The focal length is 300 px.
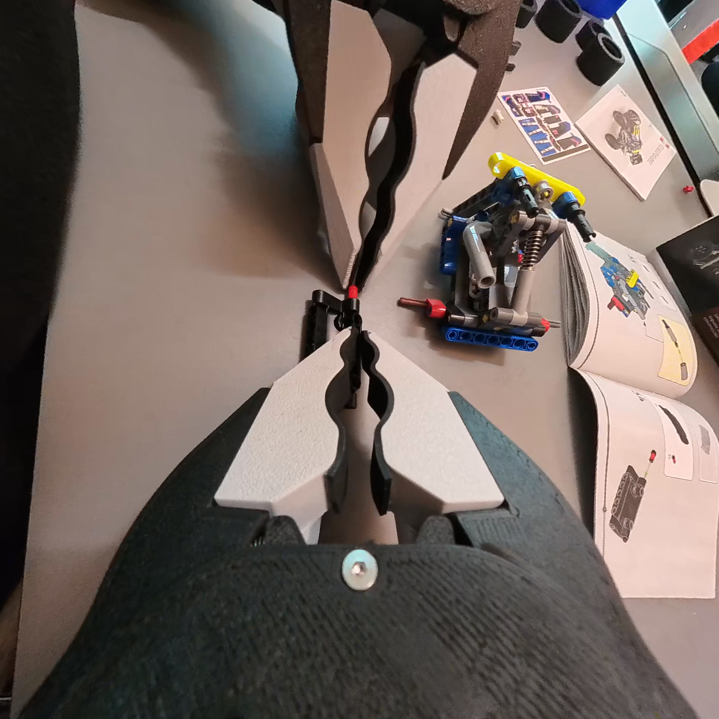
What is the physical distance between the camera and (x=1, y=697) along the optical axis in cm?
9.1

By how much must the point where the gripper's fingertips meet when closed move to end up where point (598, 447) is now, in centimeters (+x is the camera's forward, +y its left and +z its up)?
(2.3, -13.9, -6.6)

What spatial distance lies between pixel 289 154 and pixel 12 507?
201 millimetres

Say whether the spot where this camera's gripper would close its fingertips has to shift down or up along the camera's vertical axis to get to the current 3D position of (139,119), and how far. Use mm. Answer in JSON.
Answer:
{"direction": "up", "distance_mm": 107}

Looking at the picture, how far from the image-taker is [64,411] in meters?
0.11

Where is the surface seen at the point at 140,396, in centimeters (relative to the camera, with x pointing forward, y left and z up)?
(12.1, 8.7, -1.5)

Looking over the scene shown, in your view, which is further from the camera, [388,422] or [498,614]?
[388,422]

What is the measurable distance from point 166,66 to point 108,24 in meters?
0.03

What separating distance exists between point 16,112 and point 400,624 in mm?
207

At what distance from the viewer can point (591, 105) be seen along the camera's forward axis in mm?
326

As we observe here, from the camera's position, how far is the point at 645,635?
6.53 inches

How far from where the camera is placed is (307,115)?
11.5 centimetres

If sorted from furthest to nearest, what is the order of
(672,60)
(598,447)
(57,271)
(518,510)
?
(672,60), (598,447), (57,271), (518,510)

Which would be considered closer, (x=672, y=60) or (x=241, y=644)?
(x=241, y=644)

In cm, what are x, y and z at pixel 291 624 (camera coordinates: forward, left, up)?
(4.4, 1.0, -3.8)

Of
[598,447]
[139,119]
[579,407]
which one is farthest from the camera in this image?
[579,407]

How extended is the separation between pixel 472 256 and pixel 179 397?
146 mm

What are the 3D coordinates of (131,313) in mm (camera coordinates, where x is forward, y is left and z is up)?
(128, 97, 20)

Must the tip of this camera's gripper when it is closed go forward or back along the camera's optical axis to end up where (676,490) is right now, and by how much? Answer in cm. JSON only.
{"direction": "forward", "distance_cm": 3.5}

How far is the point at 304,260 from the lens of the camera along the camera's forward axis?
0.531 ft

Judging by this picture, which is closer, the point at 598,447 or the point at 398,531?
the point at 398,531

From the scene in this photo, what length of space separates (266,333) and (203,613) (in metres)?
0.11

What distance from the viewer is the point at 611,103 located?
332 mm

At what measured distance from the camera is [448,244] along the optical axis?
17.9 centimetres

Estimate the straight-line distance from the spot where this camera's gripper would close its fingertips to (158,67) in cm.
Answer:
18.1

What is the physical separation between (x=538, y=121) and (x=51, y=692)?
414 millimetres

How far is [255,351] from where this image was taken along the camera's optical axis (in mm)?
140
